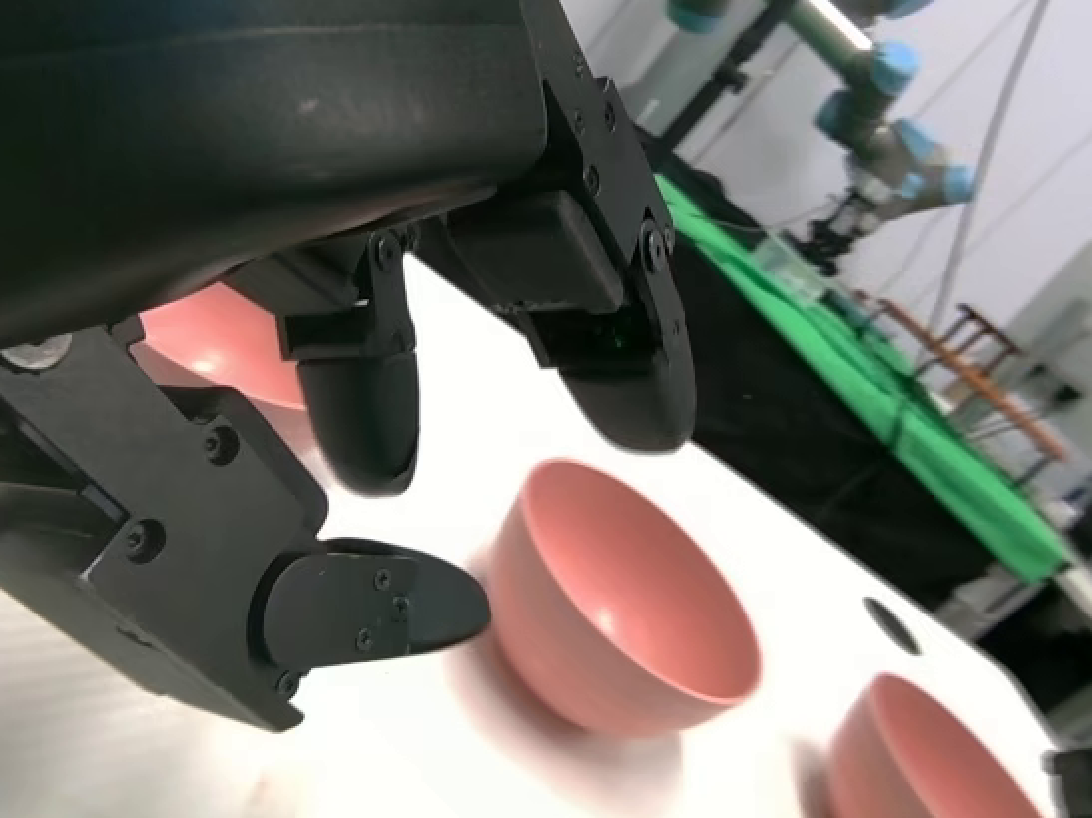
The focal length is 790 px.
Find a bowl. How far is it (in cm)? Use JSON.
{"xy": [637, 615], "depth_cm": 33.9}
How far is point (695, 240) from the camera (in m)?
1.036
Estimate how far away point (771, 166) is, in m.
2.104
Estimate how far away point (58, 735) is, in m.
0.179
